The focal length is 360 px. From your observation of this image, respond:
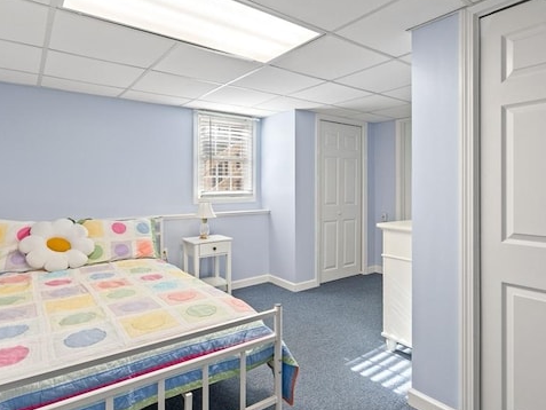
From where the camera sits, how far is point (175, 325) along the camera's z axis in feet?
6.17

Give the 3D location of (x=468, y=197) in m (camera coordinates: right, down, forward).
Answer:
(1.01, -0.04, 1.82)

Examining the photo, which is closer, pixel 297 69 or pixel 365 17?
pixel 365 17

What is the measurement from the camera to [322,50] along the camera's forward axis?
243cm

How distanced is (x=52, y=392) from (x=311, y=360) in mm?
1761

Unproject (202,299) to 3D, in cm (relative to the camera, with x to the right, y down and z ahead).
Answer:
(-43, 58, 226)

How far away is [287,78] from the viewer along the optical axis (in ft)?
10.0

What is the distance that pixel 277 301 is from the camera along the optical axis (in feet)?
13.3

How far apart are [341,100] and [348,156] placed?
1299 millimetres

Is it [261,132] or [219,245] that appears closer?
[219,245]

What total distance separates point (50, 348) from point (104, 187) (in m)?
2.40

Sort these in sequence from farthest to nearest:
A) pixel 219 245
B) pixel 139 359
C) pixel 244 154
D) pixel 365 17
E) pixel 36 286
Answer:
1. pixel 244 154
2. pixel 219 245
3. pixel 36 286
4. pixel 365 17
5. pixel 139 359

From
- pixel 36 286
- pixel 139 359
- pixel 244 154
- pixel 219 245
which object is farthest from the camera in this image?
pixel 244 154

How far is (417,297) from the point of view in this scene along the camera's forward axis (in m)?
2.10

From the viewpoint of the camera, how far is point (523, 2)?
1638mm

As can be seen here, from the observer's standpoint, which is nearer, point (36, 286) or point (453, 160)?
point (453, 160)

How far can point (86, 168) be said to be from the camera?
3.69 metres

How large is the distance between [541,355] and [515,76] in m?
1.31

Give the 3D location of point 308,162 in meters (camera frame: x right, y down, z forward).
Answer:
(0.46, -0.54, 4.55)

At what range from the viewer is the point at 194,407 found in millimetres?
2137

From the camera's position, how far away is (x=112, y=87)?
339cm

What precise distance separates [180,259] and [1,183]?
1.80 meters

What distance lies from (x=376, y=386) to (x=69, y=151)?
3.39 m
